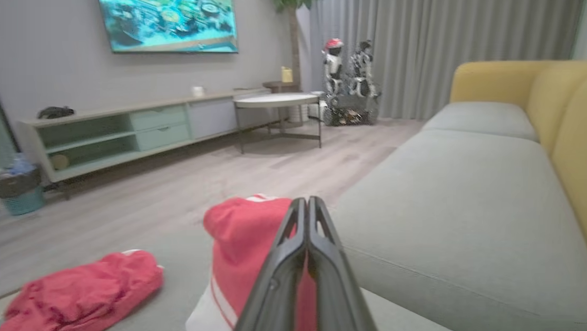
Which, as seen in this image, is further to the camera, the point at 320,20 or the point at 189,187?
the point at 320,20

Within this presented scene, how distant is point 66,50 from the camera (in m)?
1.776

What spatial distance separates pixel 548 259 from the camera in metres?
0.411

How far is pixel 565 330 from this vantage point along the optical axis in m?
0.324

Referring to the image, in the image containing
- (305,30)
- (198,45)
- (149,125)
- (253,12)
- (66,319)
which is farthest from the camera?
(305,30)

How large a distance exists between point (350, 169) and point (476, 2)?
2.468 m

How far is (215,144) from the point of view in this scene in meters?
2.760

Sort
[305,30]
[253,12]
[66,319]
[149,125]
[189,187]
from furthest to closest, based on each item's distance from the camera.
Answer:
[305,30] > [253,12] > [149,125] > [189,187] > [66,319]

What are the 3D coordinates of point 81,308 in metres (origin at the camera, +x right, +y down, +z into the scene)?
(-0.274, 0.183, 0.324)

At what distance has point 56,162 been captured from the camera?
5.480ft

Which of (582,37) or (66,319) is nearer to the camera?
(66,319)

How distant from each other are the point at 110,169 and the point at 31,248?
3.846ft

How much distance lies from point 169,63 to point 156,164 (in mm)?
877

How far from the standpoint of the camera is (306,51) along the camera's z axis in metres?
3.778

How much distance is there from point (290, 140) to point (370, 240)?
2261 mm

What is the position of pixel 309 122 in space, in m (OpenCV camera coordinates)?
(0.216, -0.581, 3.575)

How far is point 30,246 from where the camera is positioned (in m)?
1.196

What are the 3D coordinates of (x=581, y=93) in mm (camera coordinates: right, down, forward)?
(1035, -262, 862)

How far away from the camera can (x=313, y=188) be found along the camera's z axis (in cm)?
157.8

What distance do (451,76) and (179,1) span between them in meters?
2.916

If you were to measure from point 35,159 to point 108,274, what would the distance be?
1.835m

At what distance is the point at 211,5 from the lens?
2.504 meters
